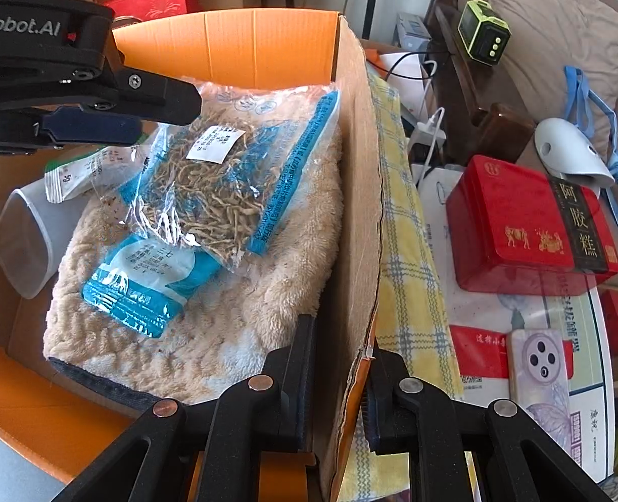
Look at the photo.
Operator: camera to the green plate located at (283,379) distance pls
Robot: I can't answer that: there isn't a green plate in the photo.
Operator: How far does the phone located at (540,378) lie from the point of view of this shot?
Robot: 21.6 centimetres
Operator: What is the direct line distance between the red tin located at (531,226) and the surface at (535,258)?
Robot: 3.2 centimetres
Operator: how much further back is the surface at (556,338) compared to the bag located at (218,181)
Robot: 8.8 centimetres
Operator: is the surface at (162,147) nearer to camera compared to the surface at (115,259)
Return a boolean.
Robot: false
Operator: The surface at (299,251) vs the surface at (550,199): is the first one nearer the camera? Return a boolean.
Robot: true
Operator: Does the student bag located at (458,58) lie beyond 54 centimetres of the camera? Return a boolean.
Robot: I can't spot any student bag.
